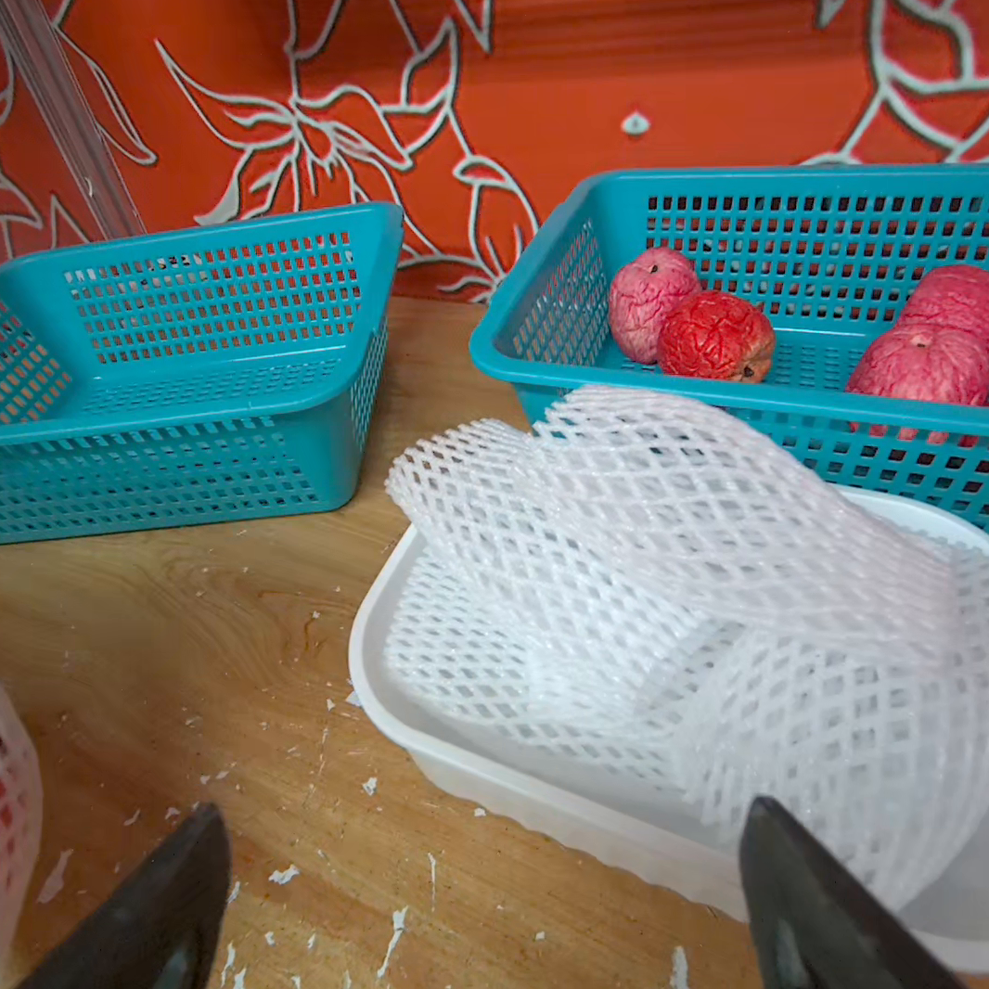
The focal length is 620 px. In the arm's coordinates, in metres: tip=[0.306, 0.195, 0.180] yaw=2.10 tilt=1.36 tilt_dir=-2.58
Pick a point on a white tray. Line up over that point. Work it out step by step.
White tray: at (378, 632)
Spot straight below the gripper: below the picture
Offset right in the picture ≈ -0.062 m
Offset up in the picture ≈ 0.121 m
Picture right, in the arm's axes = (cos(yaw), sin(yaw)) = (cos(2.10), sin(2.10)) = (-0.505, 0.863)
Picture up, in the arm's axes = (-sin(yaw), cos(yaw)) = (-0.863, -0.505)
Move = offset right × picture right + offset up × picture up = -0.062 × (-0.505, 0.863) + 0.121 × (-0.863, -0.505) = (-0.073, -0.115) m
New position = tip + move = (0.306, 0.195) + (-0.073, -0.115) = (0.233, 0.080) m
Distance to move = √((-0.073)² + (-0.115)²) = 0.136 m
Lined up before the move (within 0.02 m)? 0.136 ≥ 0.02, so no
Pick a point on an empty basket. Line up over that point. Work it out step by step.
Empty basket: at (119, 484)
Spot straight below the gripper: below the picture
Offset right in the picture ≈ -0.245 m
Offset up in the picture ≈ 0.247 m
Picture right, in the arm's axes = (cos(yaw), sin(yaw)) = (cos(2.10), sin(2.10)) = (-0.505, 0.863)
Picture up, in the arm's axes = (-sin(yaw), cos(yaw)) = (-0.863, -0.505)
Move = offset right × picture right + offset up × picture up = -0.245 × (-0.505, 0.863) + 0.247 × (-0.863, -0.505) = (-0.089, -0.336) m
New position = tip + move = (0.306, 0.195) + (-0.089, -0.336) = (0.217, -0.141) m
Distance to move = √((-0.089)² + (-0.336)²) = 0.348 m
Lined up before the move (within 0.02 m)? 0.348 ≥ 0.02, so no
